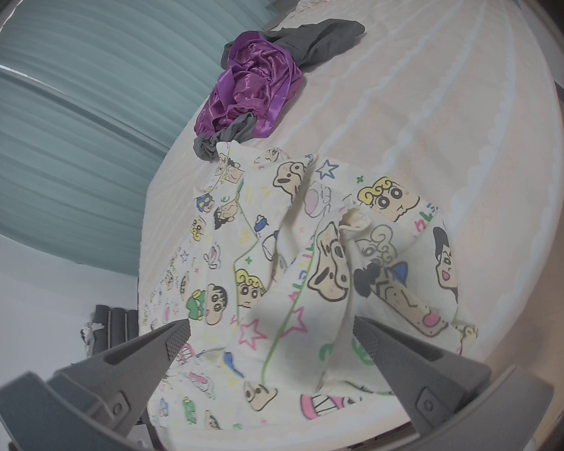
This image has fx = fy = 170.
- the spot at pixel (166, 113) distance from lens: 1070 mm
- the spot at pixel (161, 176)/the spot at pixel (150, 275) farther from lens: The spot at pixel (161, 176)
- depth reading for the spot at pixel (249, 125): 291 mm
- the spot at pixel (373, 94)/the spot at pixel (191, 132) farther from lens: The spot at pixel (191, 132)
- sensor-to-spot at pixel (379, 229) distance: 130 mm
